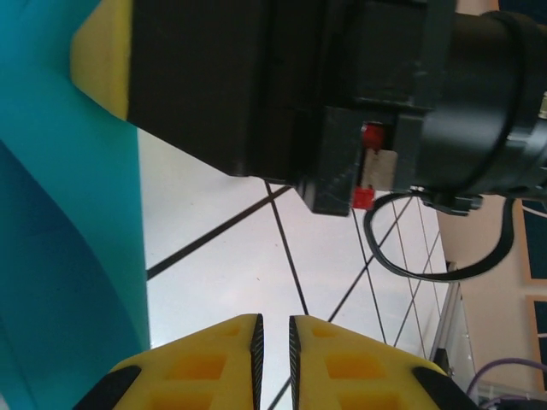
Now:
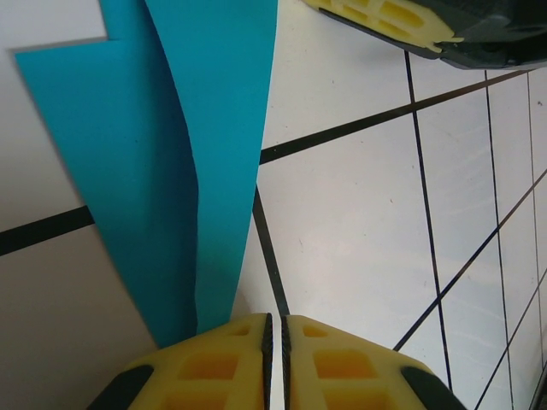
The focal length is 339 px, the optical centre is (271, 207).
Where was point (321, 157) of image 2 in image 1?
[187, 267]
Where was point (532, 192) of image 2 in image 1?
[396, 225]
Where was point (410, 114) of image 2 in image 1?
[268, 204]
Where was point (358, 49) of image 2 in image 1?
[212, 171]
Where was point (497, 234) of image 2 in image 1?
[365, 272]
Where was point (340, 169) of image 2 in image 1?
[206, 270]
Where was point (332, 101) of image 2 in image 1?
[193, 219]
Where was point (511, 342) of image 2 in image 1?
hidden
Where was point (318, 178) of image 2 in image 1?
[186, 285]
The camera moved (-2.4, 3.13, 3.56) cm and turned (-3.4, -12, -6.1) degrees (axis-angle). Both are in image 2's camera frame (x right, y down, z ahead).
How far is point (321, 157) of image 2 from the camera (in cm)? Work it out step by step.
Match in image 1: (187, 267)
Lens distortion: small
With the camera's turn undone = (187, 267) rotated by (3.4, 12, 6.1) degrees = (255, 240)
Disparity in y = 240 - 157 = 83 px
Pixels from centre = 240 - 207 = 33 px
Depth = (focal length * move down - pixels from centre * move ahead) / disparity = (339 * 3.13 - 33 * 3.56) / 83 = (1061.07 - 117.48) / 83 = 943.59 / 83 = 11.4 cm
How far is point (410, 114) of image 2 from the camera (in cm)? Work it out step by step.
Match in image 1: (268, 204)
Lens distortion: small
With the camera's turn undone = (268, 204) rotated by (3.4, 12, 6.1) degrees = (341, 187)
Disparity in y = 187 - 114 = 73 px
Pixels from centre = 187 - 207 = -20 px
Depth = (focal length * move down - pixels from centre * move ahead) / disparity = (339 * 3.13 - (-20) * 3.56) / 73 = (1061.07 - (-71.2)) / 73 = 1132.27 / 73 = 15.5 cm
